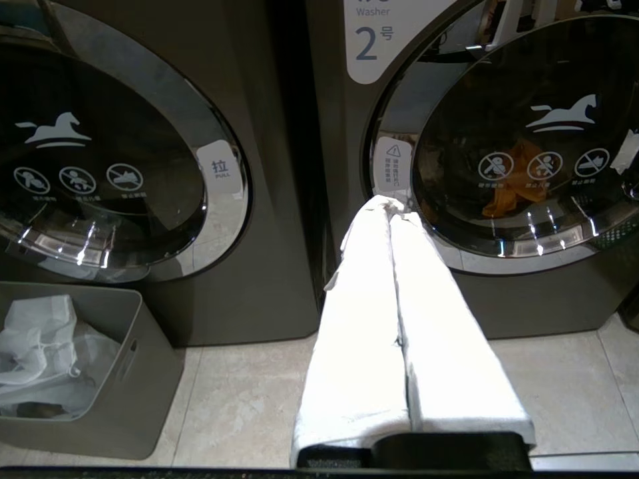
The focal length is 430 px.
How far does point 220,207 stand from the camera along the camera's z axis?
0.764 meters

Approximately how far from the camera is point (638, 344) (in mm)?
1029

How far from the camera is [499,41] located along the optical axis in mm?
525

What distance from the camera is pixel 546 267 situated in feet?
2.744

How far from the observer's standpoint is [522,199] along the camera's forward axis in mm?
723

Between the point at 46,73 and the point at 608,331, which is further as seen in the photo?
the point at 608,331

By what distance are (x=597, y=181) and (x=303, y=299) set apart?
63.6 cm

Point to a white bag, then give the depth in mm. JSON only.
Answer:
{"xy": [55, 362], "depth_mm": 852}

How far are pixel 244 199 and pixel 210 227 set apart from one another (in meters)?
0.096

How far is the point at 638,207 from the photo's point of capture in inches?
28.46

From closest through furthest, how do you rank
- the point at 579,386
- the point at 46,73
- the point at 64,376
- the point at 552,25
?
the point at 552,25
the point at 46,73
the point at 64,376
the point at 579,386

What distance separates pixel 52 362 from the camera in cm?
84.7

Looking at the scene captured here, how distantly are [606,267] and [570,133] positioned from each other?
0.379 metres

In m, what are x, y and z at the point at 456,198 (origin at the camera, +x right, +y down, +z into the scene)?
(0.238, -0.071, 0.746)

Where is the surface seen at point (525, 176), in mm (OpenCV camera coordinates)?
(332, -102, 685)

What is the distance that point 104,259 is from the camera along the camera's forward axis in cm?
86.2

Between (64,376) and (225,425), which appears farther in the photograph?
(225,425)

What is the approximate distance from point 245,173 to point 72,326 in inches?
20.48
